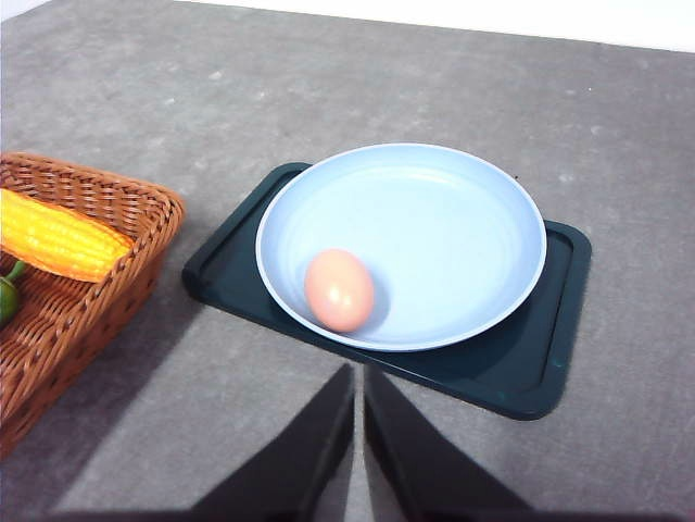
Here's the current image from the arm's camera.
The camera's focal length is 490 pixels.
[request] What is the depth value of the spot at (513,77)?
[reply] Approximately 53.8cm.
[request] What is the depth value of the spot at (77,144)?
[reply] Approximately 49.6cm.
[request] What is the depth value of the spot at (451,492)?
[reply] Approximately 7.0cm.
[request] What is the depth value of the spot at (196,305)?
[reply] Approximately 34.5cm.
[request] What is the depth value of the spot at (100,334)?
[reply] Approximately 30.4cm.
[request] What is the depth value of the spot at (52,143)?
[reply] Approximately 49.9cm.
